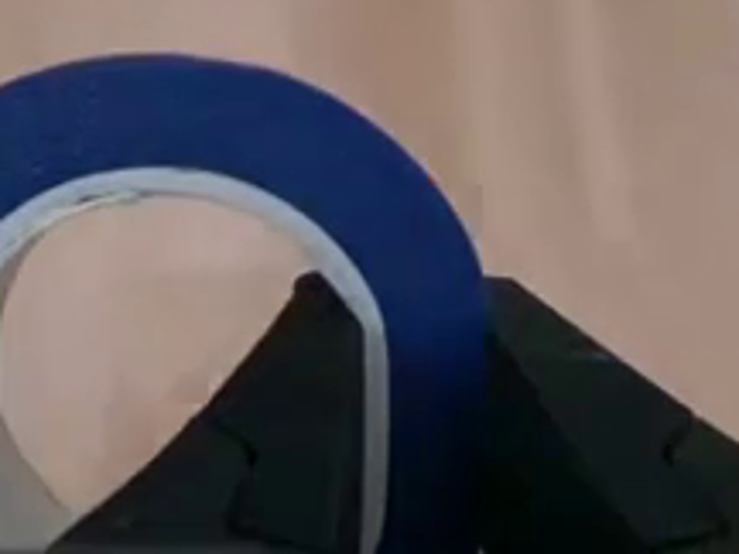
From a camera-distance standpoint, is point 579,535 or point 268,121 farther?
point 268,121

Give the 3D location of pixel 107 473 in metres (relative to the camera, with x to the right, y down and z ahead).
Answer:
(-0.060, 0.044, 0.258)

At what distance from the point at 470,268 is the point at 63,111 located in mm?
38

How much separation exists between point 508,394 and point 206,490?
29mm

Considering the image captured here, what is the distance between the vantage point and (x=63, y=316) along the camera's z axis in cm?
26.5

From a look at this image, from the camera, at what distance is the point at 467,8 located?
31.2 centimetres

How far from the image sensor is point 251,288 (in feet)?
0.909

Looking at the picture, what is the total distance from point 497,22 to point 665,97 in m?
0.053

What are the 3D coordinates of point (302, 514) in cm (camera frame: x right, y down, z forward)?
(-0.4, 1.3, 6.5)

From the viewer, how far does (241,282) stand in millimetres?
277

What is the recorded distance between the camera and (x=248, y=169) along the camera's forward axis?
96mm

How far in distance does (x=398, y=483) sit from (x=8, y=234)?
4.0 centimetres

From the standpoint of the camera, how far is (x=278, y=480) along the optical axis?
68 mm

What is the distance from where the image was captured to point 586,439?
0.075 m

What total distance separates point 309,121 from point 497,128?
21.3cm

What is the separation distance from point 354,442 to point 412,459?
2.1cm

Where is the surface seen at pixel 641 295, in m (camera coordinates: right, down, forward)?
(0.071, 0.004, 0.300)

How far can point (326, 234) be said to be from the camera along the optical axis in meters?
0.097

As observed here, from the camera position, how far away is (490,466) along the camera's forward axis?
3.66 inches
